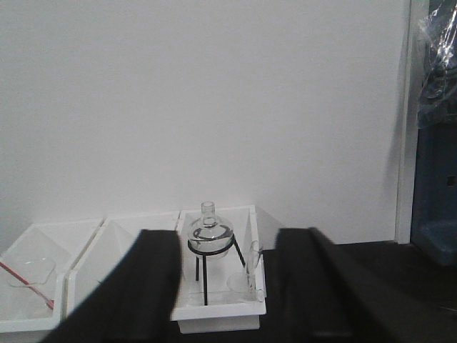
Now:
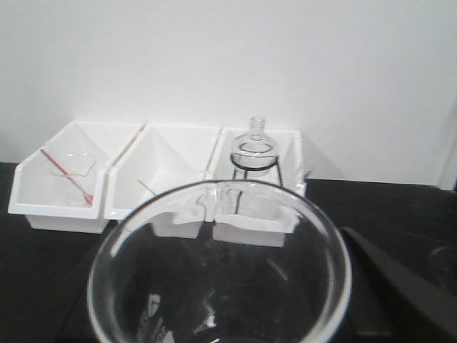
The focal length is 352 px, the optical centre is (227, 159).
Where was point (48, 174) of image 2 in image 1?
[7, 285]
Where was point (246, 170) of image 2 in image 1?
[205, 255]
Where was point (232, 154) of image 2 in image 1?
[189, 241]
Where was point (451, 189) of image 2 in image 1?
[408, 242]
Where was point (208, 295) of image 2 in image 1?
out of view
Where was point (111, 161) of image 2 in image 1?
[70, 263]
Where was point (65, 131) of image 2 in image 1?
[24, 238]
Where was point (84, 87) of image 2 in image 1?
[42, 191]
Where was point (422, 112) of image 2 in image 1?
[361, 174]
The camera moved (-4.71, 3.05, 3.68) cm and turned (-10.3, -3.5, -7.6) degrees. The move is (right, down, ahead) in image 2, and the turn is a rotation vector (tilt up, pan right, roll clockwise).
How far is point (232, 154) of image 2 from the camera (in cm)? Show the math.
Same point in image 1: (189, 241)
Lens distortion: small
With the camera's turn undone = (189, 241) rotated by (10.3, 3.5, 7.6) degrees = (205, 172)
Shift in x = 205 - 232 = -27 px
Pixels from centre = 205 - 227 = -22 px
Depth = (focal length * move right - pixels from centre * move ahead) / shift = (352 * (-4.71) - (-22) * 3.68) / (-27) = (-1657.92 - (-80.96)) / (-27) = -1576.96 / (-27) = 58.4 cm
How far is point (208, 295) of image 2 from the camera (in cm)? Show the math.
Same point in image 1: out of view, so can't triangulate
Depth ~ 11.4 cm
